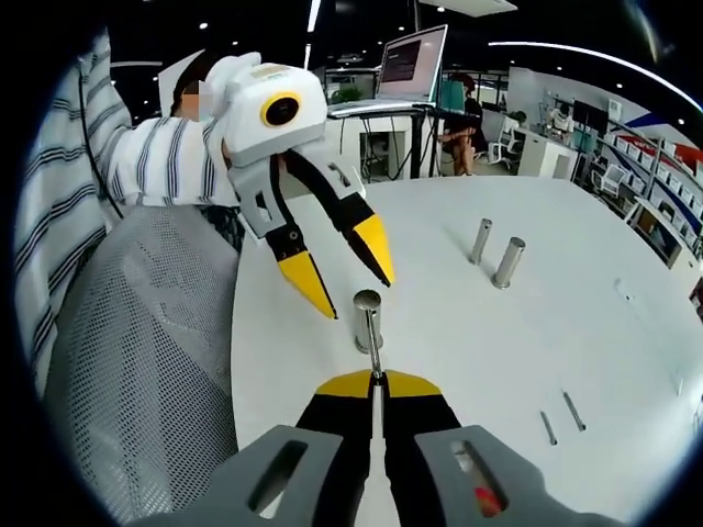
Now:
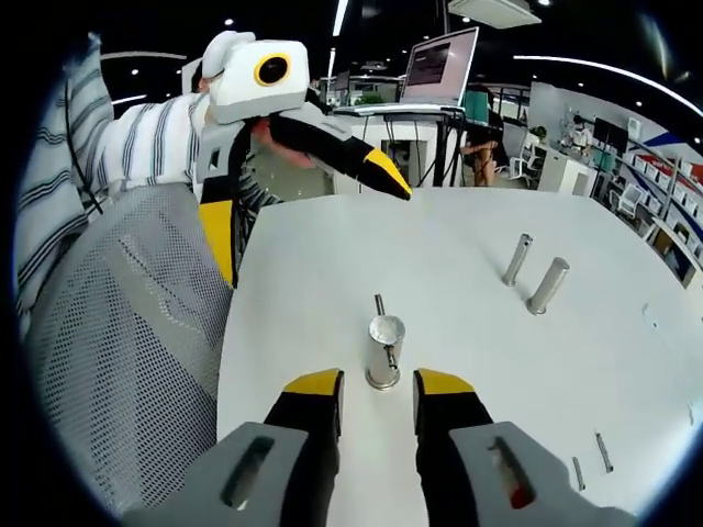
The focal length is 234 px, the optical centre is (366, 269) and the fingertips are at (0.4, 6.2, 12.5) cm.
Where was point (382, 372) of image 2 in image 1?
[366, 338]
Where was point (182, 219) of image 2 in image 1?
[192, 233]
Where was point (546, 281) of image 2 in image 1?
[506, 258]
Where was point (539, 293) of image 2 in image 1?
[502, 269]
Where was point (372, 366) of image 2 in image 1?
[359, 333]
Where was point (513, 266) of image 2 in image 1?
[477, 247]
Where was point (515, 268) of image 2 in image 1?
[479, 249]
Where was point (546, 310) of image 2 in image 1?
[510, 284]
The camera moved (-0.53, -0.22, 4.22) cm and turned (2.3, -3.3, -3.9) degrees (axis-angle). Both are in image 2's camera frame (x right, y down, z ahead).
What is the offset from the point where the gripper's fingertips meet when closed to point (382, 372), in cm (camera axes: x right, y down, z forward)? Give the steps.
In image 1: (366, 338)
Lens distortion: too large to triangulate
Depth ≈ 14.0 cm
Right of the camera ≈ 1.1 cm
Down from the camera ≈ 6.7 cm
From the fingertips = (right, down, depth) − fingertips = (1.1, 6.7, 14.0) − (0.4, 6.2, 12.5) = (0.7, 0.5, 1.5) cm
Between the fingers? maybe
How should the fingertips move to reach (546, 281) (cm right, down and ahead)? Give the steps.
In image 1: (506, 258)
Lens distortion: too large to triangulate
Depth ≈ 17.8 cm
Right of the camera ≈ 17.6 cm
Down from the camera ≈ 1.2 cm
From the fingertips = (right, down, depth) − fingertips = (17.6, 1.2, 17.8) − (0.4, 6.2, 12.5) = (17.2, -5.0, 5.3) cm
Between the fingers? no
